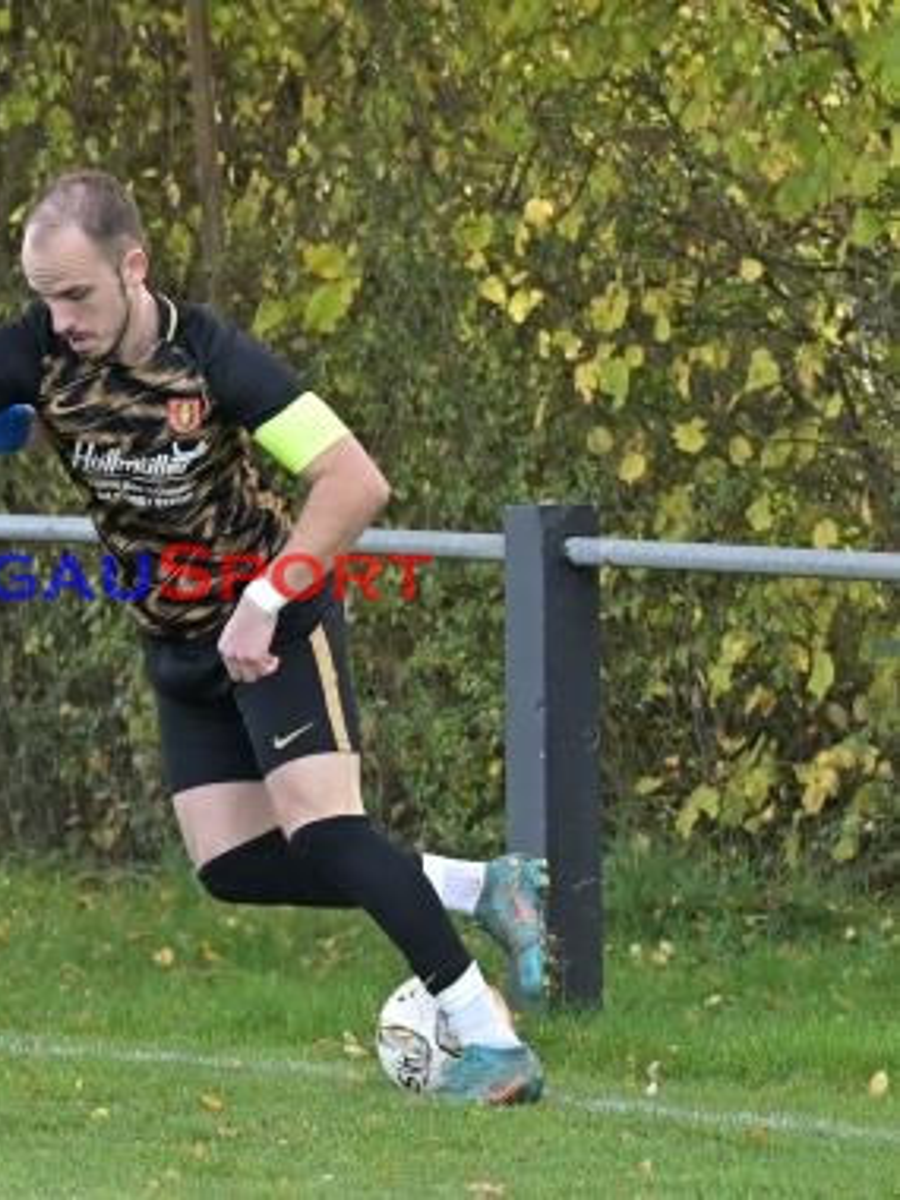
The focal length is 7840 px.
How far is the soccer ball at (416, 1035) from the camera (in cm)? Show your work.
Endpoints: (416, 977), (416, 1092)
True size ≈ 23.7 cm
Size in the image = 1092 − 977 = 115 px
Depth = focal length × true size ÷ size in the image = 7840 × 23.7 ÷ 115 = 1615.7 cm
